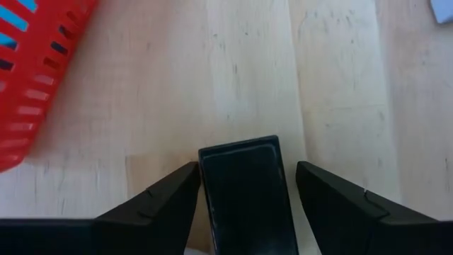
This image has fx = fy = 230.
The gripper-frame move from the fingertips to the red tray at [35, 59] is 8.2 cm to the left, 5.1 cm up and 0.8 cm back.
